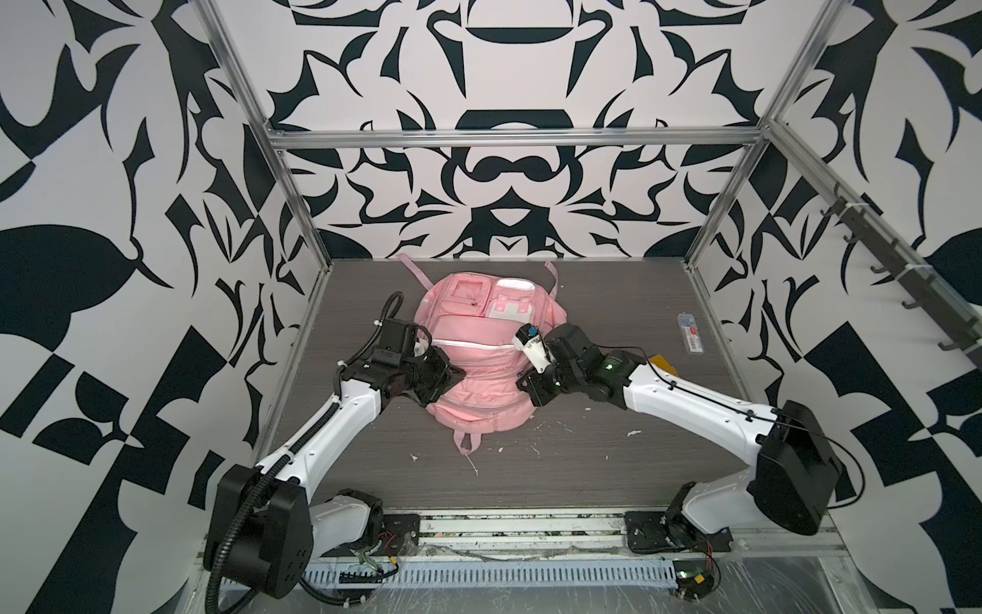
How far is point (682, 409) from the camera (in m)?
0.514
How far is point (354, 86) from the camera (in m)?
0.878
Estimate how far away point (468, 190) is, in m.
1.095
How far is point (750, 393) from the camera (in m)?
1.006
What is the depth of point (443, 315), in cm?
97.6
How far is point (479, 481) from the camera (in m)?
0.824
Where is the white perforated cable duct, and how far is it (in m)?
(503, 572), 0.720 m
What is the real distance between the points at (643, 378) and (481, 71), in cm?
73.2
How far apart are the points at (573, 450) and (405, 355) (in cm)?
44.9
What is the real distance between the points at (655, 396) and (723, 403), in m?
0.082
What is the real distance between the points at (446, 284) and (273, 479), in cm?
70.2
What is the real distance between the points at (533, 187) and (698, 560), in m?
0.930
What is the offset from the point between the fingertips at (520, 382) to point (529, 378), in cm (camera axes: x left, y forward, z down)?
-0.8, -10.8, -3.1
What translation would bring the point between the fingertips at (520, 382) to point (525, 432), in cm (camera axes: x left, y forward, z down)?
-1.5, 6.5, 12.8
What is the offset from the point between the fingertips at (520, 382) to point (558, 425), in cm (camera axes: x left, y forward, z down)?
-9.4, 7.6, 11.6
